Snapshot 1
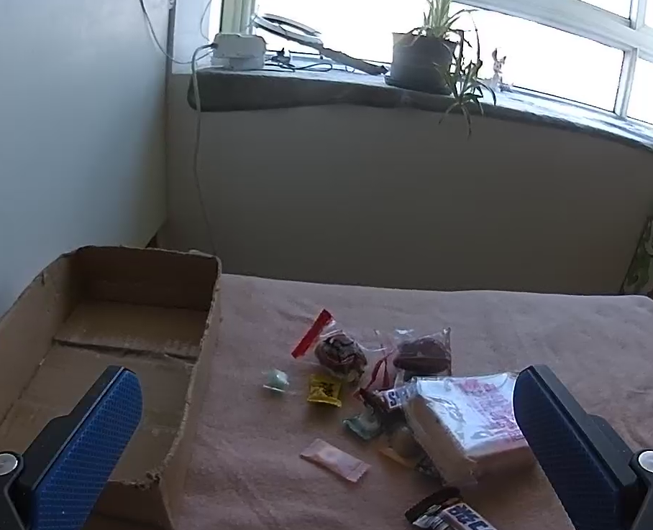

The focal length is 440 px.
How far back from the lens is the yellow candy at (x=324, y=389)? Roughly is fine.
around 14in
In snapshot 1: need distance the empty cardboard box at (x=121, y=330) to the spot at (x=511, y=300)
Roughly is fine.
around 17in
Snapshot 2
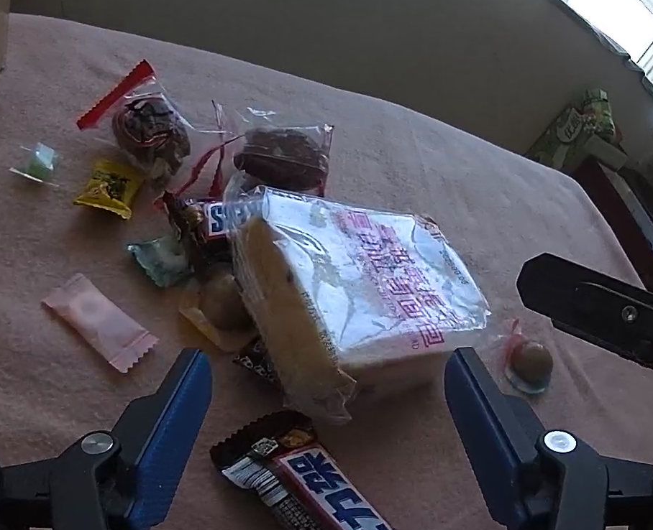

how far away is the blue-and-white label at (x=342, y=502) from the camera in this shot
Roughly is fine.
around 5in
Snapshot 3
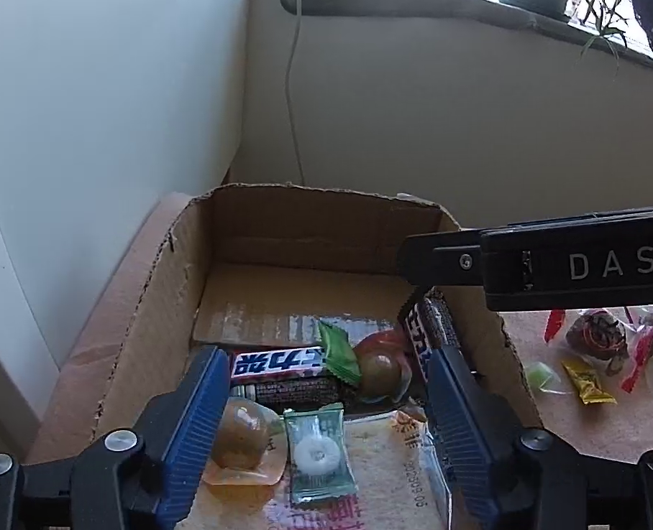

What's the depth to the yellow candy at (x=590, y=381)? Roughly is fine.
around 10in
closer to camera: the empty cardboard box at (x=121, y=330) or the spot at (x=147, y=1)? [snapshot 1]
the empty cardboard box at (x=121, y=330)
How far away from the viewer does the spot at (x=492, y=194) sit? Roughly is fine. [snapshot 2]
around 14in
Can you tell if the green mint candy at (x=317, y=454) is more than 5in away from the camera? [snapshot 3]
yes
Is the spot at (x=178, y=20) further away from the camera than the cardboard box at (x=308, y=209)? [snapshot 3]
yes
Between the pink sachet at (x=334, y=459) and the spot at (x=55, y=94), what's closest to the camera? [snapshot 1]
the pink sachet at (x=334, y=459)
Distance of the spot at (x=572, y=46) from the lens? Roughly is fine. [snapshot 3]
around 25in
